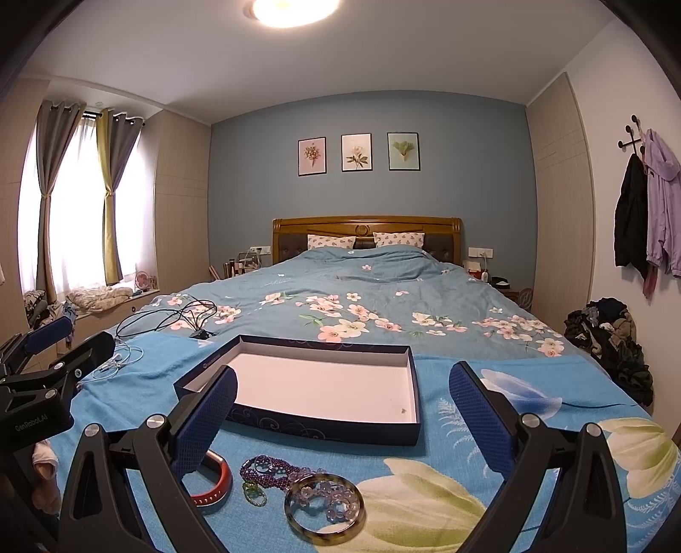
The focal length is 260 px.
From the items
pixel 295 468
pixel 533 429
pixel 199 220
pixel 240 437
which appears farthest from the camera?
pixel 199 220

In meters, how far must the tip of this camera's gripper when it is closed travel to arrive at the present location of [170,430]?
0.088

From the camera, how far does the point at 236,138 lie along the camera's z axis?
2461mm

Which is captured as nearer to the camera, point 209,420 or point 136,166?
point 209,420

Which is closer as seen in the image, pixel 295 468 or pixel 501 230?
pixel 295 468

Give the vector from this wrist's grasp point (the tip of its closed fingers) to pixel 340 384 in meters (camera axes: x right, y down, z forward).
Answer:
(-0.003, 0.090, 0.225)

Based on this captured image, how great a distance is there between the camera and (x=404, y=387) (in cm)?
33.9

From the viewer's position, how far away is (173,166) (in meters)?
2.079

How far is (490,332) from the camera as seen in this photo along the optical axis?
0.719m

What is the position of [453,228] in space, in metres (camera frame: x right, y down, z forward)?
(1.012, -0.599, 2.163)

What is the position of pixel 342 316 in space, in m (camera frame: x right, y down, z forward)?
(0.001, 0.067, 0.786)

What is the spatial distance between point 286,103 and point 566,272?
3.182m

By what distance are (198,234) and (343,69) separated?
2.320 m

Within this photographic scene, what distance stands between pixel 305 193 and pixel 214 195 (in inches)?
46.41

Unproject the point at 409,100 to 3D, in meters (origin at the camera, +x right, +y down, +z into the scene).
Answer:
(0.671, -1.922, 2.005)

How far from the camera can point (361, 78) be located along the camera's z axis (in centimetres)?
181.2

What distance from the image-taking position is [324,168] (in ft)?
7.727

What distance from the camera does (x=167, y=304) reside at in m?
1.010

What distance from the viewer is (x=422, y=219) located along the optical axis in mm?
2207

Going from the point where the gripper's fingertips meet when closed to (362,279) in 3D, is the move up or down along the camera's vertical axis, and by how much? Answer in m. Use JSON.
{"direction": "up", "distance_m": 0.120}

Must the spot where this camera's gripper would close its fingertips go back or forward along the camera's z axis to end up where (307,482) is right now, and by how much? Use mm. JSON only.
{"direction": "forward", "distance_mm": 48}

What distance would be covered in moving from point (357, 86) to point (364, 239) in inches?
62.76

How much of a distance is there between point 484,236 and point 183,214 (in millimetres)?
3088

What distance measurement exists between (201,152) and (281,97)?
1.144 meters

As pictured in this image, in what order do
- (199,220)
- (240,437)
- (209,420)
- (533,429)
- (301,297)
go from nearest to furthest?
(533,429), (209,420), (240,437), (301,297), (199,220)

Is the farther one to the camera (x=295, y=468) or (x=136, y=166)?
(x=136, y=166)

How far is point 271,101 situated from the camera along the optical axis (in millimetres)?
2162
